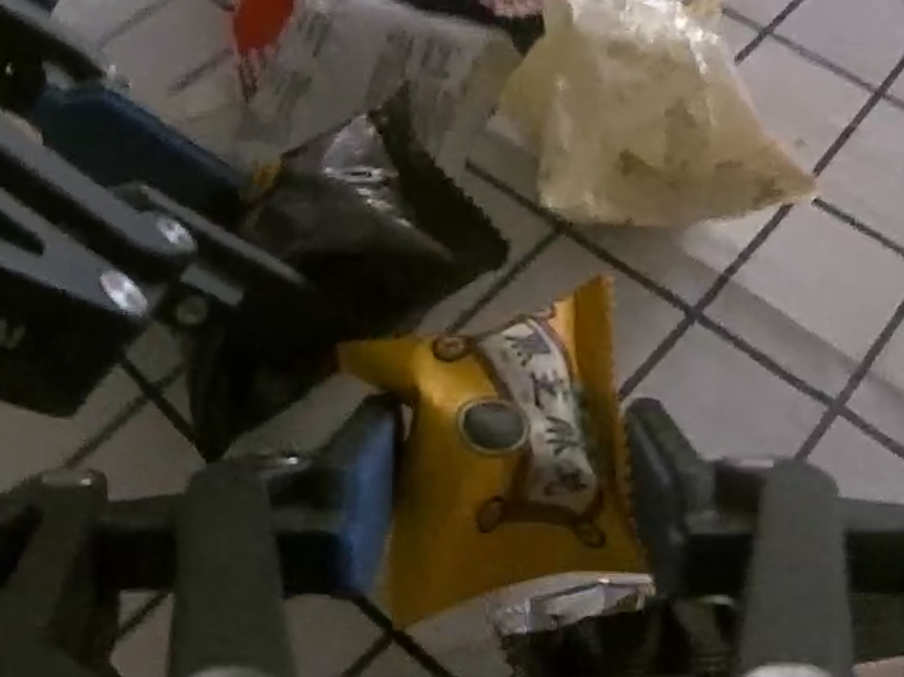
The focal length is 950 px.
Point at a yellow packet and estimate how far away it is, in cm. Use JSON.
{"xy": [517, 454], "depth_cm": 13.0}
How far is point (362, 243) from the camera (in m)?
0.163
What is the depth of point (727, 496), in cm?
10.0
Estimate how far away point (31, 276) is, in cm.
9.0
